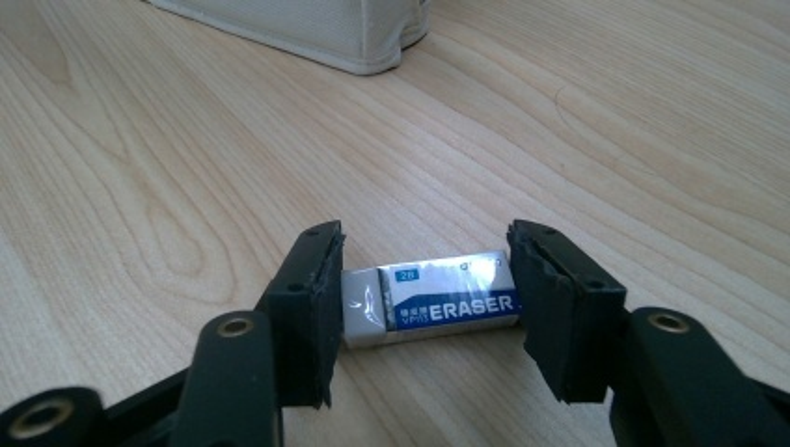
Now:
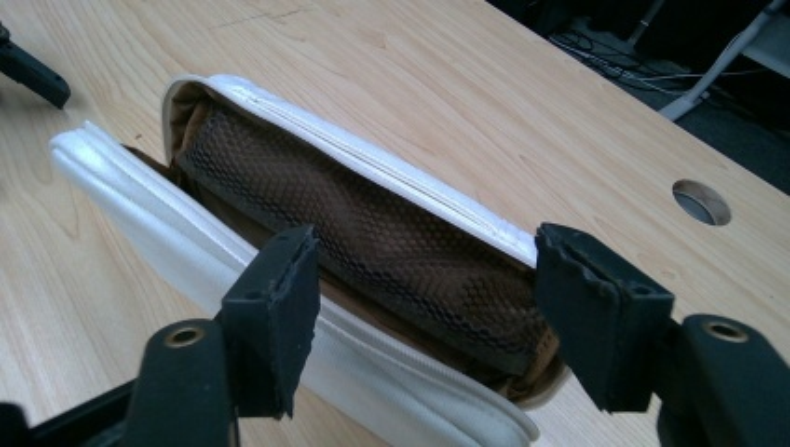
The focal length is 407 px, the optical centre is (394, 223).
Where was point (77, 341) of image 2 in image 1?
out of view
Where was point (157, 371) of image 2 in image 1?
on the gripper
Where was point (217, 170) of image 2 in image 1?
out of view
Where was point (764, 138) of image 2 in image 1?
out of view
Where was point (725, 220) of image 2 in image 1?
out of view
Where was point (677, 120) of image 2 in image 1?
out of view
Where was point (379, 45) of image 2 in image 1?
out of view
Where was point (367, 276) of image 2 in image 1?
out of view
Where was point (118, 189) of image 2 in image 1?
out of view
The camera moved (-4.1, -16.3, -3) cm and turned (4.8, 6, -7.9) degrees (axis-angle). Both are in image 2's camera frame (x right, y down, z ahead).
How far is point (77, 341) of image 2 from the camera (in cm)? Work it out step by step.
Match in image 1: out of view, so can't triangulate
Depth ≈ 19.8 cm
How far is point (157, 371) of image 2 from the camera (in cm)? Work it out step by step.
Match in image 1: it moves with the camera, so can't triangulate
Depth ≈ 5.6 cm
